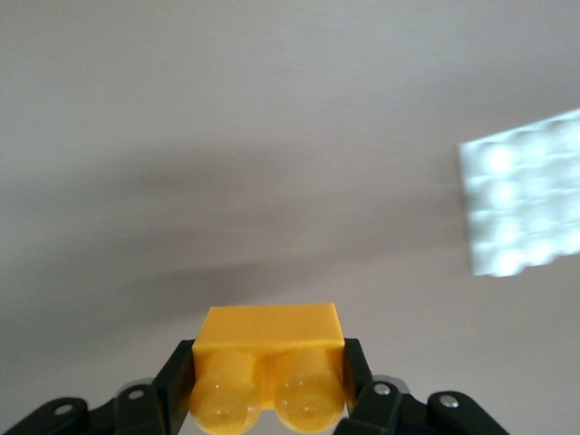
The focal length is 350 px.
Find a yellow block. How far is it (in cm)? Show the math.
Position in the image: (266, 357)
Edge pixels: (196, 371), (342, 367)
Apparent span = √((342 - 196)² + (371 - 367)²) = 146 px
True span ≈ 5.9 cm
Distance from the camera = focal length · true span / apparent span = 350 · 5.9 / 146 = 14.1 cm
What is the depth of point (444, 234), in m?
0.317
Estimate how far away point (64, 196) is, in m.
0.264
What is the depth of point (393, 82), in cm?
27.0
